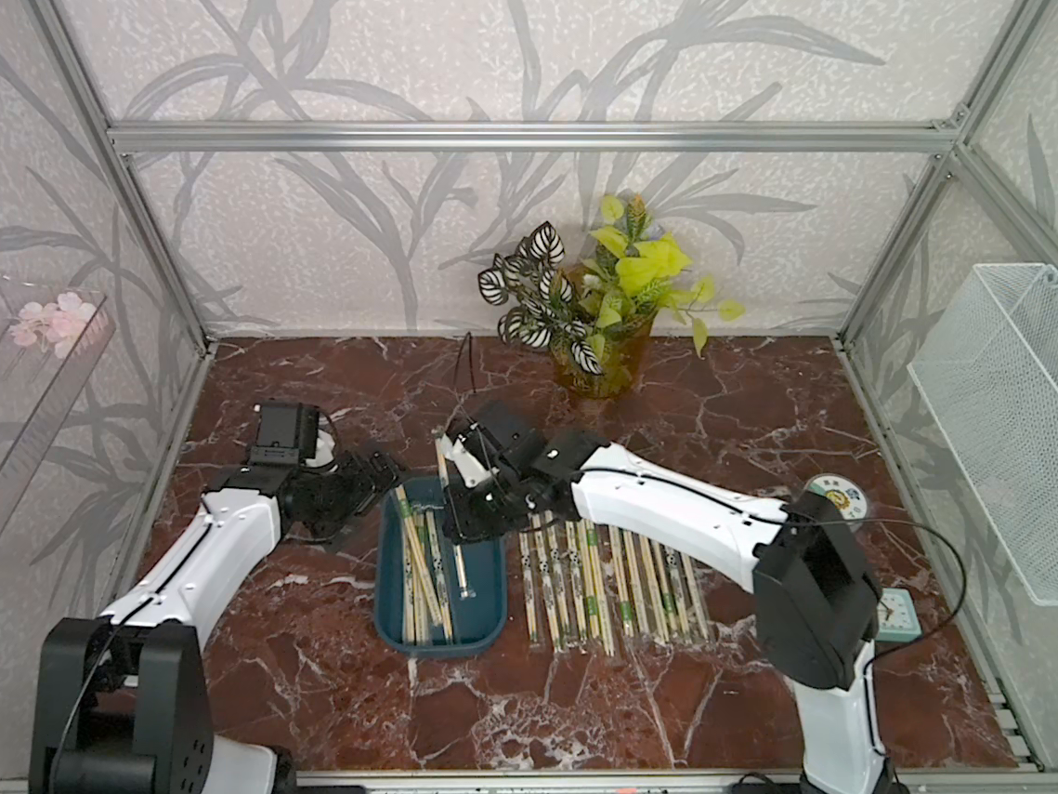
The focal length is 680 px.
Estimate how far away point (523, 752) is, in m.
0.799
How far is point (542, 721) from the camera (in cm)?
82.1
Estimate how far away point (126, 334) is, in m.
1.057
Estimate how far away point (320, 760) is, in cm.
79.5
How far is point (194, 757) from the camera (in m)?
0.455
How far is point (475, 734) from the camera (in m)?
0.814
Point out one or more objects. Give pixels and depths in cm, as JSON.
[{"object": "aluminium frame crossbar back", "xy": [130, 138], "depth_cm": 94.4}, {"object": "pink artificial flower", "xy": [57, 326], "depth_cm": 77.9}, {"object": "amber glass vase", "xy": [620, 350], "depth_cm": 118.3}, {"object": "green artificial plant", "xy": [627, 273], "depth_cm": 97.8}]
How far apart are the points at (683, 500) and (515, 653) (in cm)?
41.5
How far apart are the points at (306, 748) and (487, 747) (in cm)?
21.4
